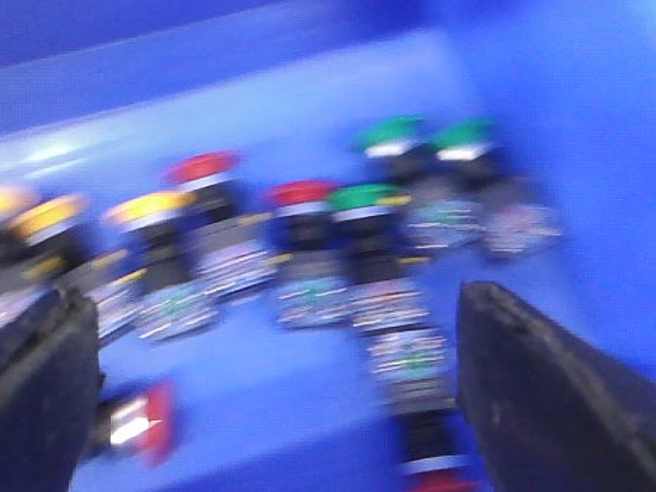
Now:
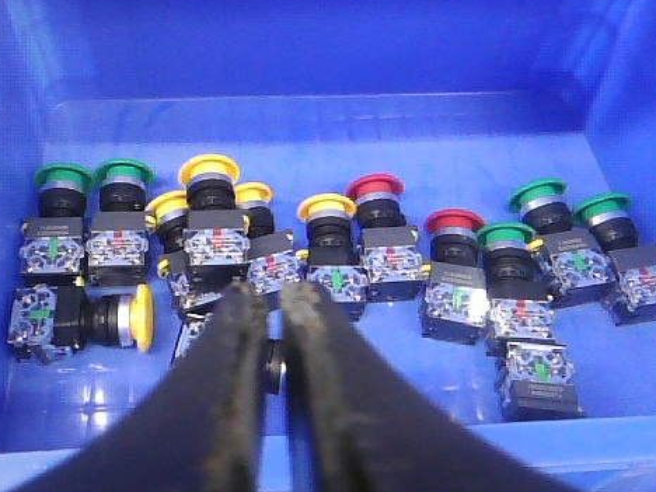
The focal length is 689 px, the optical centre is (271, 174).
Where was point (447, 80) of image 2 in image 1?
out of view
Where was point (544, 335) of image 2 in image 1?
[416, 318]
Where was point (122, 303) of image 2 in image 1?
out of view
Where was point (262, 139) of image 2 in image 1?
[56, 121]
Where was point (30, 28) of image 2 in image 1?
out of view
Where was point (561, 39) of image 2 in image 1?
out of view
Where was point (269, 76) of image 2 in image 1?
[43, 38]
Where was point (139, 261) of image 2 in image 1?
out of view
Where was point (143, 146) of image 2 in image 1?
out of view
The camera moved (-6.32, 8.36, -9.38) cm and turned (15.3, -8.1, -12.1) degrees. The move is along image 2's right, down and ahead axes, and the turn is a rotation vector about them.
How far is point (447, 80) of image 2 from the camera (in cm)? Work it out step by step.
Same point in image 1: out of view, so can't triangulate
Depth by eye ≈ 52.7 cm
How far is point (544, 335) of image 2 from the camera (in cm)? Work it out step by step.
Same point in image 1: (416, 318)
Lens distortion: small
With the camera's turn undone = (416, 318) rotated by (-15.3, 8.1, 12.1) degrees = (483, 580)
Disparity in y = 580 − 335 = 245 px
Pixels from centre = 580 − 174 = 406 px
Depth = (focal length × move down − pixels from centre × move ahead) / disparity = (689 × 8.36 − 406 × (-9.38)) / 245 = (5760.04 − (-3808.28)) / 245 = 9568.32 / 245 = 39.1 cm
